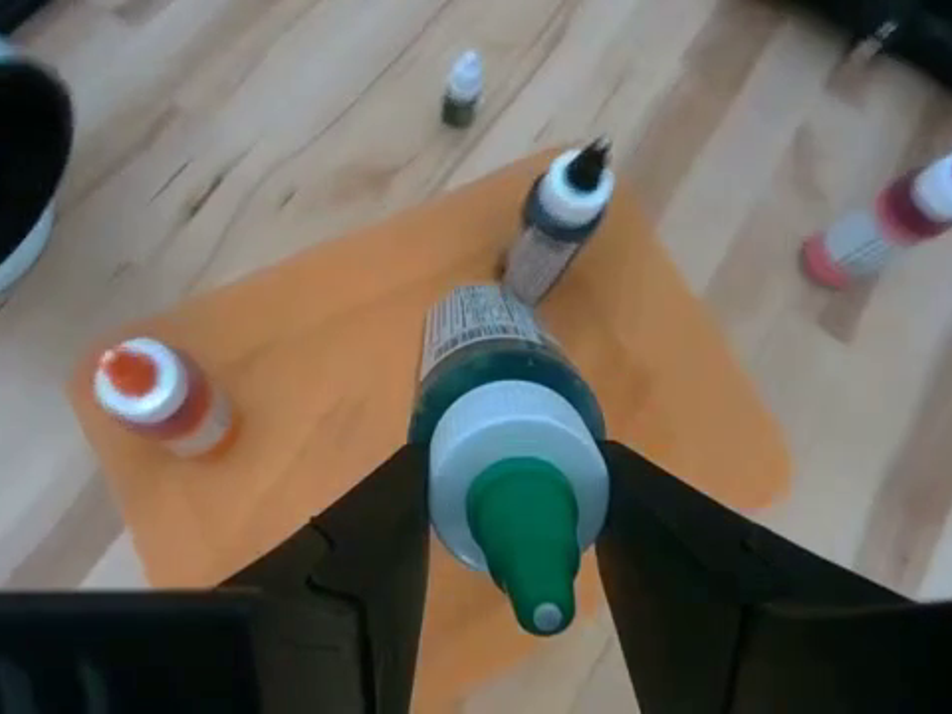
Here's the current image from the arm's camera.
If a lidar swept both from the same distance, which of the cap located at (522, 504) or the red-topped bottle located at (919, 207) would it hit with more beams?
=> The red-topped bottle.
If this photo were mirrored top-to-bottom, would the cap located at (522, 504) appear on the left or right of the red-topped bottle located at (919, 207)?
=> Left.
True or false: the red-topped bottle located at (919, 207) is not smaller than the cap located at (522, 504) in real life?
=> True.
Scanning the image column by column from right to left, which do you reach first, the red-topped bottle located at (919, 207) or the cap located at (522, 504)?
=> The red-topped bottle.
